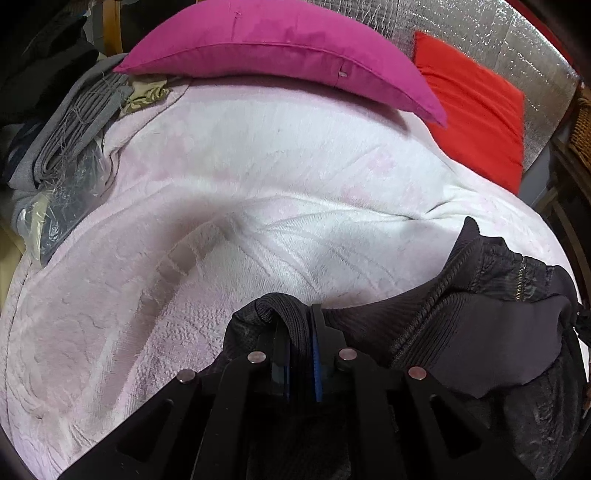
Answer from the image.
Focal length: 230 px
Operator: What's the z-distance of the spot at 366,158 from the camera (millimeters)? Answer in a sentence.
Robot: From where the picture was taken, the spot at 366,158 is about 223 millimeters away.
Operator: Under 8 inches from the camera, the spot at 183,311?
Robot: Yes
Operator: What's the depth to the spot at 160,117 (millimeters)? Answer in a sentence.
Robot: From where the picture was taken, the spot at 160,117 is about 206 millimeters away.
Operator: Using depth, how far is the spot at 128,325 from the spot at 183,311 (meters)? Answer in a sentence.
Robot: As the crow flies, the spot at 128,325 to the spot at 183,311 is 0.048 meters.
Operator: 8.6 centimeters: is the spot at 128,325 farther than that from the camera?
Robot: Yes
